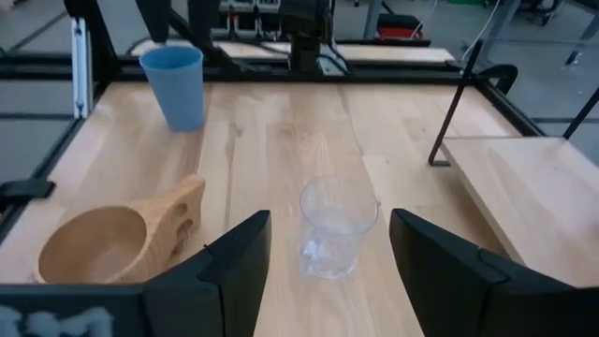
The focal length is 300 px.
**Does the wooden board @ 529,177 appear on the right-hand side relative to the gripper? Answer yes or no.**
Yes.

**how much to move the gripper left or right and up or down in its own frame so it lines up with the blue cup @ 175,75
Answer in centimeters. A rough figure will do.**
17 cm left / 3 cm up.

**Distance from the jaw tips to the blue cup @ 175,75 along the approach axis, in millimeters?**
About 306 mm.

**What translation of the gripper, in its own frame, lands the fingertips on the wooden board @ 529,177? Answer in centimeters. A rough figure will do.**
27 cm right / 8 cm down / 25 cm forward.

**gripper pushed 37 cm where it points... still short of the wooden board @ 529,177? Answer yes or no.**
No.

